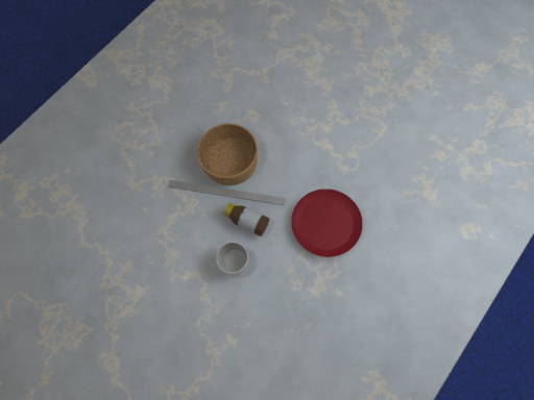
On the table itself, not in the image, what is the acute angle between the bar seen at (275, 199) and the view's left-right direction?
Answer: Around 10°.
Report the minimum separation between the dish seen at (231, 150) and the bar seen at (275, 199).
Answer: Around 0.8 cm.
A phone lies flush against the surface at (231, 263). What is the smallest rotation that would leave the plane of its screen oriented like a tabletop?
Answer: Around 0°.
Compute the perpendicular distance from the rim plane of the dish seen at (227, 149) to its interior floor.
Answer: Around 5.5 cm.
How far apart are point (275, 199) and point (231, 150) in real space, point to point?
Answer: Around 15.9 cm.
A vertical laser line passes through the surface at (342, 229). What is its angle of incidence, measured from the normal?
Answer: Around 0°.
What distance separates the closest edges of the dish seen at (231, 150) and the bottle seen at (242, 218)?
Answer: Around 4.6 cm.
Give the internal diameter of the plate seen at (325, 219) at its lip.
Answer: Around 14.7 cm.
